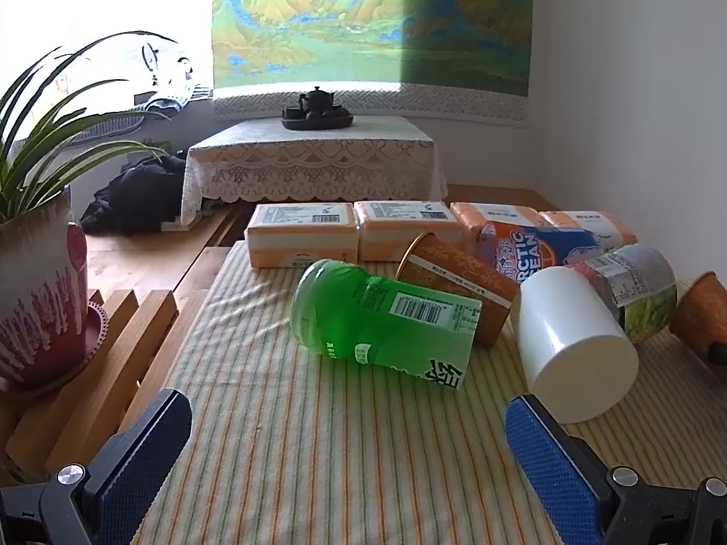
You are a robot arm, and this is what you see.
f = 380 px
<question>Grasp planning: width of the green bottle at [385, 320]?</question>
<answer>5.7 centimeters</answer>
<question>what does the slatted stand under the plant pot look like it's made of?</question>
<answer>it looks like it's made of wood.</answer>
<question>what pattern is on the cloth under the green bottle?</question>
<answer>thin coloured stripes</answer>
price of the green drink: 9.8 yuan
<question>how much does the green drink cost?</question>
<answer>the green drink costs 9.8 yuan.</answer>
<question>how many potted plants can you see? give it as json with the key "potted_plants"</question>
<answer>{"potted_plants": 1}</answer>
